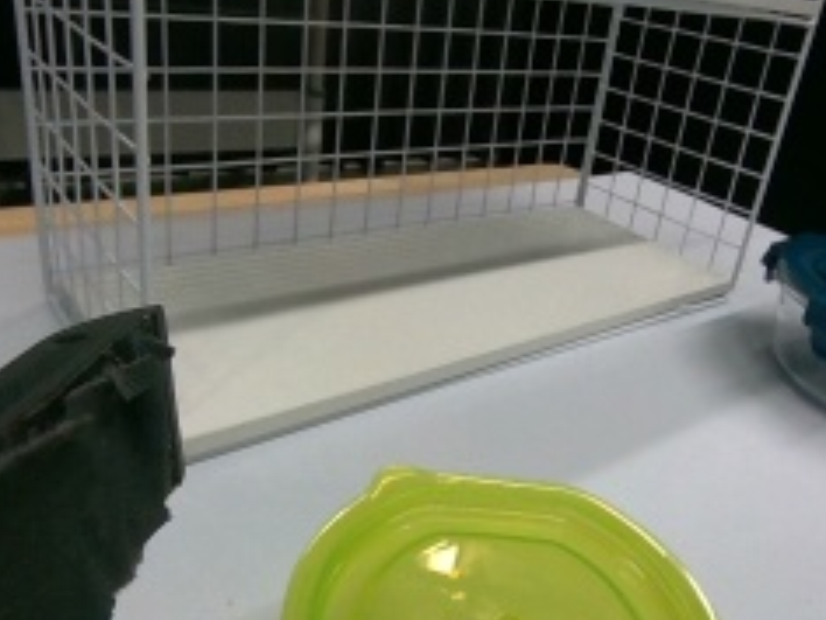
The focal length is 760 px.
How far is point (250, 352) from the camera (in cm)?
34.8
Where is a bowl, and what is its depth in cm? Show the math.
Location: (509, 611)
Edge pixels: (285, 598), (705, 598)
Size in pixels = 705 − 285 = 420 px
Real size ≈ 10.3 cm
Depth = focal length × real size ÷ size in pixels = 760 × 10.3 ÷ 420 = 18.6 cm
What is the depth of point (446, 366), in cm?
36.8
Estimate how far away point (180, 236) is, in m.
0.469
